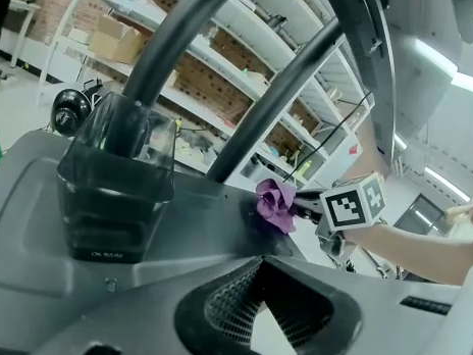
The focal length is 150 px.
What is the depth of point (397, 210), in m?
3.89
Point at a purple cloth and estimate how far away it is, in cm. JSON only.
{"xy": [278, 195], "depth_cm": 31.3}
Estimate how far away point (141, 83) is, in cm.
14.8
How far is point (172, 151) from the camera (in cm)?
11.5
